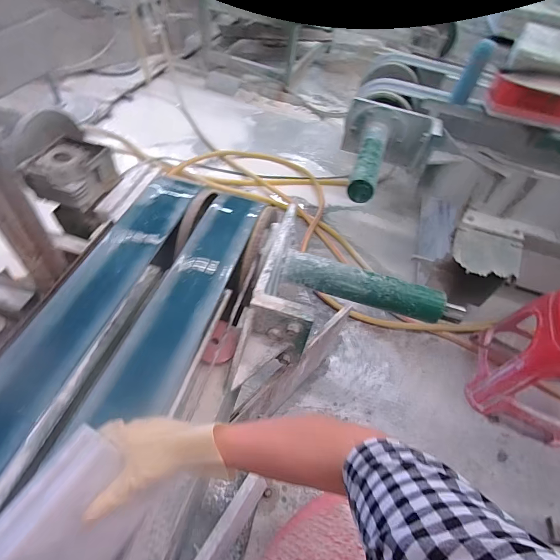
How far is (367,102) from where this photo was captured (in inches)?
52.38

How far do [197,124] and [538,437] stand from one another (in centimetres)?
273.5

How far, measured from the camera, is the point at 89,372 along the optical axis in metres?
0.547

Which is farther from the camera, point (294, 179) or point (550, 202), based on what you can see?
point (294, 179)

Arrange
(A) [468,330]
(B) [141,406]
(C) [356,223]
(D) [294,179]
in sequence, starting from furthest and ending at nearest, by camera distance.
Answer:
(D) [294,179] > (C) [356,223] > (A) [468,330] > (B) [141,406]

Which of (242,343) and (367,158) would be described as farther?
(367,158)

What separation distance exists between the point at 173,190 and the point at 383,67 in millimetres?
1188

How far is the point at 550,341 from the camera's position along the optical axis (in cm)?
112.4

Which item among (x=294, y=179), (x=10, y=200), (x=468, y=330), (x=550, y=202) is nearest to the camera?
(x=10, y=200)

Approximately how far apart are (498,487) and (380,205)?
1.682 m

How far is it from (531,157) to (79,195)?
4.709 ft

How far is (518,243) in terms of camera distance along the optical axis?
1.381 meters

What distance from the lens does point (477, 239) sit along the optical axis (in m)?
1.402

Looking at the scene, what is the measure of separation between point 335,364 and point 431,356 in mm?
431

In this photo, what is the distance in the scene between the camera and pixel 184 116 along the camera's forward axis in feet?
8.542

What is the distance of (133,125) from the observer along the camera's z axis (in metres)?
2.462

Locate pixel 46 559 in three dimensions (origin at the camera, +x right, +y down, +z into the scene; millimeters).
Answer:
(-222, 265, 327)

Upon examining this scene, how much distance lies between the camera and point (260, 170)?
7.075ft

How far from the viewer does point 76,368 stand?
547 millimetres

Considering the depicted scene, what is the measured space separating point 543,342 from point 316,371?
2.580 feet

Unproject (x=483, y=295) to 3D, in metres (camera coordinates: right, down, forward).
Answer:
(0.900, 0.070, 1.518)

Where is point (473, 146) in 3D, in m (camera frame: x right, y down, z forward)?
(0.750, -0.517, 1.331)

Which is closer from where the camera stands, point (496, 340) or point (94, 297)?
point (94, 297)
